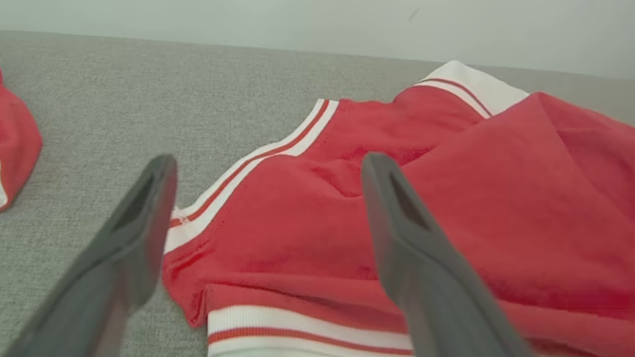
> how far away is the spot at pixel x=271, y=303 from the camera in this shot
174 mm.
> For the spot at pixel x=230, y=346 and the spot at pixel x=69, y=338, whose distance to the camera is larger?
The more distant is the spot at pixel x=230, y=346.
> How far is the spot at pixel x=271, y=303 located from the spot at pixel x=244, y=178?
Somewhere around 68 mm.
